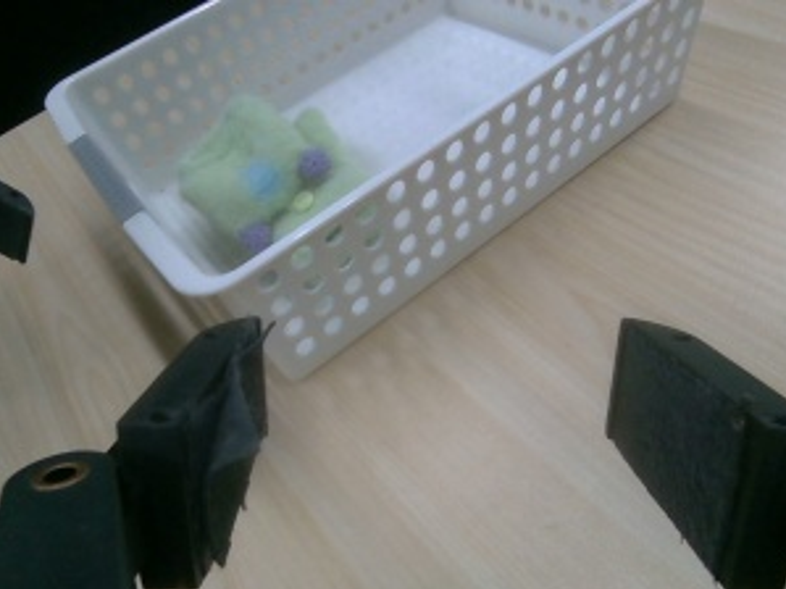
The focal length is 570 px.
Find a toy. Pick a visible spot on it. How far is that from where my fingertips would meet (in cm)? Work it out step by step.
Where the fingertips would meet: pixel (430, 348), depth ≈ 11.2 cm
Toy: pixel (269, 169), depth ≈ 27.3 cm
Forward = object depth − fingertip depth = 27.3 − 11.2 = 16.1 cm
Right of the fingertips ≈ -6.4 cm
Down from the fingertips ≈ -7.6 cm
Straight-line distance = √(forward² + right² + down²) = √(16.1² + (-6.4)² + (-7.6)²) = 18.9 cm
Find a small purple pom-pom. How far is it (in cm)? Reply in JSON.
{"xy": [314, 164], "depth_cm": 27.5}
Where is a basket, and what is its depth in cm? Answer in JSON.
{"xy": [527, 90], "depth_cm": 22.7}
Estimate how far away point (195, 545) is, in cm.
6.9
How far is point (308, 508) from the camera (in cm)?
22.7
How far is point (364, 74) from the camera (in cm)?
39.9
